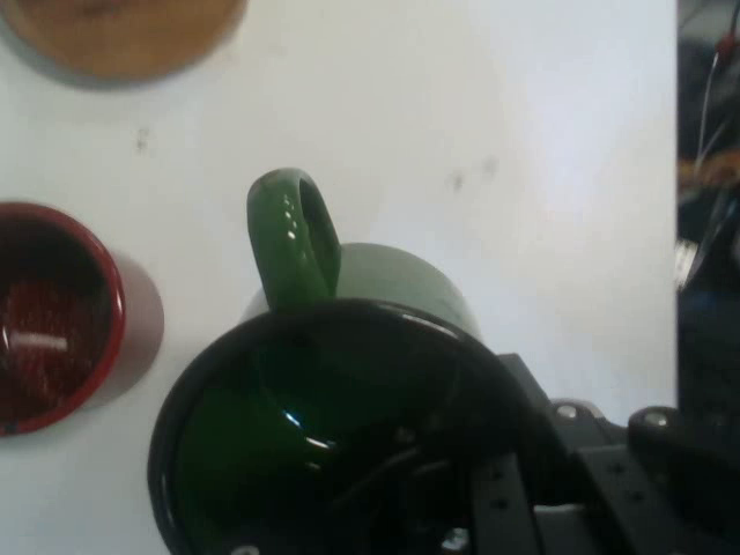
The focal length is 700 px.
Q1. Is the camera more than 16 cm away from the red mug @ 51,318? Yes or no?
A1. Yes

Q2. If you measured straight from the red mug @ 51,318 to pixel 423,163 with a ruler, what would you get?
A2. About 23.1 cm

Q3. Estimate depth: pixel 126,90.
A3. About 41.4 cm

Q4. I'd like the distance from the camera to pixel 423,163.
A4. About 41.9 cm

